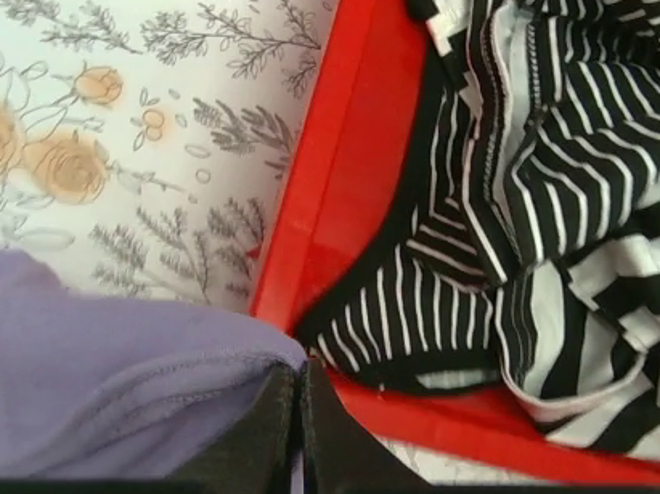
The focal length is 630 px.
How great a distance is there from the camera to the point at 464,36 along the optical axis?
324 millimetres

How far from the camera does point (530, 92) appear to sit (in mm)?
300

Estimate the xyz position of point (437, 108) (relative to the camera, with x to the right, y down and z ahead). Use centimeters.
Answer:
(5.3, -6.9, 32.4)

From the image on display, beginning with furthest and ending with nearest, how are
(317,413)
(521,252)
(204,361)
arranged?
(521,252) > (204,361) > (317,413)

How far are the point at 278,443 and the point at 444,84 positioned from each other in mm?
266

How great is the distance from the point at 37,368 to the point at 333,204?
0.505 feet

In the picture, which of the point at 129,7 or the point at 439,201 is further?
the point at 439,201

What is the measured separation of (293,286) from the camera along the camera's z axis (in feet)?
0.677

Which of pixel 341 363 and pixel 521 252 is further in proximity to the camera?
pixel 341 363

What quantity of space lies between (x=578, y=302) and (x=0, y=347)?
268mm

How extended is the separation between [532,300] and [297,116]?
147 millimetres

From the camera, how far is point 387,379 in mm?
285

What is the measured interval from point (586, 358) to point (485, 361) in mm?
58

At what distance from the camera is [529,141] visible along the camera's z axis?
27.2 cm

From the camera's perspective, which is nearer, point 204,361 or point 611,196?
point 204,361

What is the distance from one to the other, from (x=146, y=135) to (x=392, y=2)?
0.462 feet

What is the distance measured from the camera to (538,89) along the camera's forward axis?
30.0cm

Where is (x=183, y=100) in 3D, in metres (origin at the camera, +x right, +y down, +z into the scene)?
(-0.065, -0.065, 0.282)

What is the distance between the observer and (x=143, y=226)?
0.877ft

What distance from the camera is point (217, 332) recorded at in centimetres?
15.1

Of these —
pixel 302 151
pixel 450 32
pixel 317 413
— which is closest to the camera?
pixel 317 413

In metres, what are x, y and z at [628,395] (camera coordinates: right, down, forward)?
(0.159, 0.079, 0.335)

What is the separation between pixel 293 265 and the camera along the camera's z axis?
0.207 metres
